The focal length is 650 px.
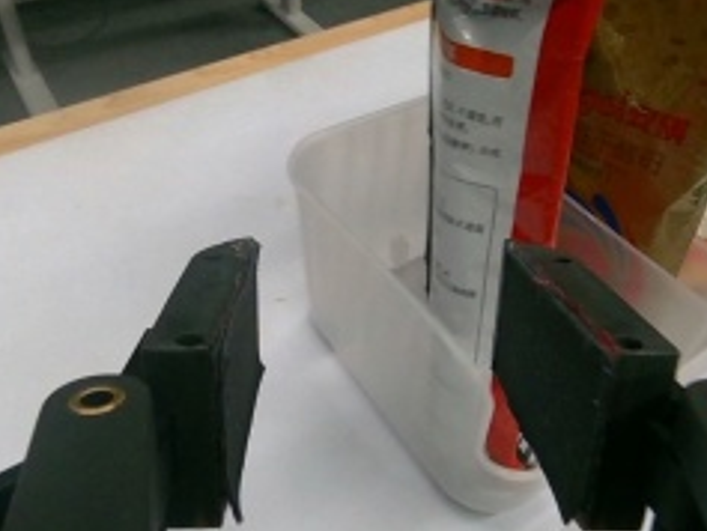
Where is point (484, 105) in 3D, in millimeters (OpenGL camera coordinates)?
(30, 36, -149)

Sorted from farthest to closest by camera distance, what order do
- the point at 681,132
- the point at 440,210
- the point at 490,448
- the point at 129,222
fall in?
the point at 129,222 > the point at 681,132 > the point at 490,448 > the point at 440,210

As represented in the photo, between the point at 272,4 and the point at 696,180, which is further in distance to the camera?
the point at 272,4

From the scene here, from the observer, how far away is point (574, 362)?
0.081m

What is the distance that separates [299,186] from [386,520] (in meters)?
0.130

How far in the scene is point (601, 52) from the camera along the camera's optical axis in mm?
246

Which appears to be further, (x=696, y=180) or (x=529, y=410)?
(x=696, y=180)

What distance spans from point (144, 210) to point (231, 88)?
12.9cm

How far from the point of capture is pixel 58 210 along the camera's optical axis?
0.344 metres

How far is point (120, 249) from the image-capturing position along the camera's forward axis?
1.078 ft

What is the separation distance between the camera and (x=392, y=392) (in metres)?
0.249

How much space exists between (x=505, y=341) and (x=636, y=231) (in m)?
0.182

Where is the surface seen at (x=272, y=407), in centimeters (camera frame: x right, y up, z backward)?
(-3.5, -6.0, -27.5)

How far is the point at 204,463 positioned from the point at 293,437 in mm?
196

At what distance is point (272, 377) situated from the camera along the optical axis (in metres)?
0.285

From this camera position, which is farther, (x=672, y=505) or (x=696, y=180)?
(x=696, y=180)

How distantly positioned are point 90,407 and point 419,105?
23.3 centimetres

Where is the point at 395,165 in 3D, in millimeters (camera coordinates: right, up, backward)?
(18, 45, -293)

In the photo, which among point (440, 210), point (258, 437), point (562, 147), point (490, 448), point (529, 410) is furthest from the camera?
point (258, 437)

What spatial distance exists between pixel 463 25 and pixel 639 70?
125mm

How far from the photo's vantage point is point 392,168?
29.3 centimetres

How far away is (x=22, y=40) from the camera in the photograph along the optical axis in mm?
1488

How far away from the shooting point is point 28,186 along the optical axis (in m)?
0.355
